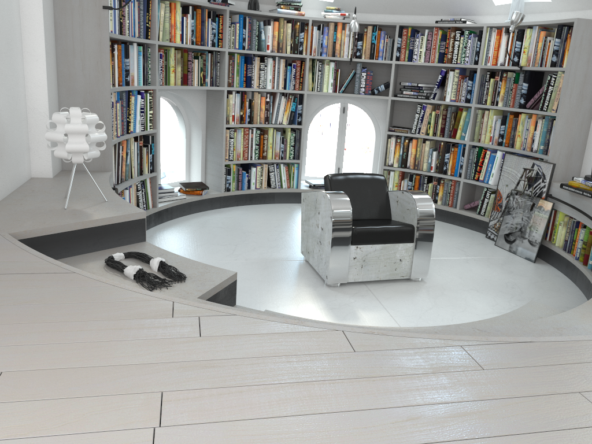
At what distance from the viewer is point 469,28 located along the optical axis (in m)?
5.30

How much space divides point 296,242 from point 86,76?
218cm

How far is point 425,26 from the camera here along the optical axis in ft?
17.8

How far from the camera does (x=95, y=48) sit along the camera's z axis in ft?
11.5

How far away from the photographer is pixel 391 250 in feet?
12.3

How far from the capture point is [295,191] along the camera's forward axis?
593 cm

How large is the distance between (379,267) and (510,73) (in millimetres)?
2566

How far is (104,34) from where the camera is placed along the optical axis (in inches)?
138

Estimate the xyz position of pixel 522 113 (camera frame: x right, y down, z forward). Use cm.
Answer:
(214, -88, 482)

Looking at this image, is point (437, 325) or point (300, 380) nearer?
point (300, 380)

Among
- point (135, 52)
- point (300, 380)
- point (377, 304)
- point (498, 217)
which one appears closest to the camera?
point (300, 380)

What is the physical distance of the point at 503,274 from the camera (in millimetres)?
4155

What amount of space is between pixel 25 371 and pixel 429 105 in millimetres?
4929

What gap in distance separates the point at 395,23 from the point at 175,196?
2930 millimetres

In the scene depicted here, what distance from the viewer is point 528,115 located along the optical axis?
4800mm

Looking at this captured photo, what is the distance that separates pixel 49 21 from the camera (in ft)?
10.8

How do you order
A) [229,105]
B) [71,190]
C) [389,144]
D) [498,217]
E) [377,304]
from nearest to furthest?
[71,190] < [377,304] < [498,217] < [229,105] < [389,144]

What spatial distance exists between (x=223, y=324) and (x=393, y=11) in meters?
4.98

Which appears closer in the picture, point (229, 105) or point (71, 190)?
point (71, 190)

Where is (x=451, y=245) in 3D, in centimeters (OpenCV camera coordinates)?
(146, 36, 481)

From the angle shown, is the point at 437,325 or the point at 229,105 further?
the point at 229,105

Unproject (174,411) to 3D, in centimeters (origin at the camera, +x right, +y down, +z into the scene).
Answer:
(-28, 48, 120)

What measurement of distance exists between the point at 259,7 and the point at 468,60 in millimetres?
2215
